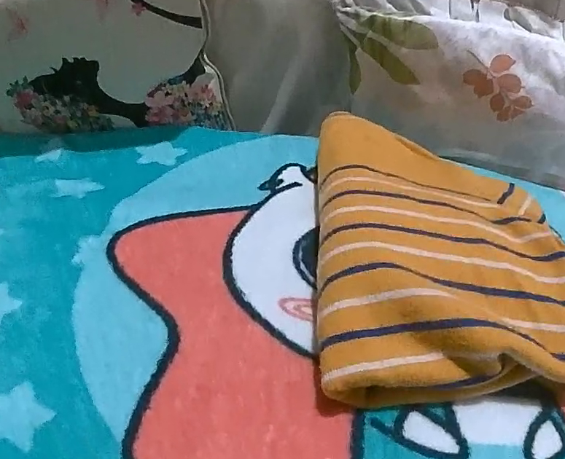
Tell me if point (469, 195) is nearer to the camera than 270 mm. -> No
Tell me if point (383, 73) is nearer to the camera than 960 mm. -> Yes
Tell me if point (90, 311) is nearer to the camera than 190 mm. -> No
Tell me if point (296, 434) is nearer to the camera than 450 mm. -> Yes
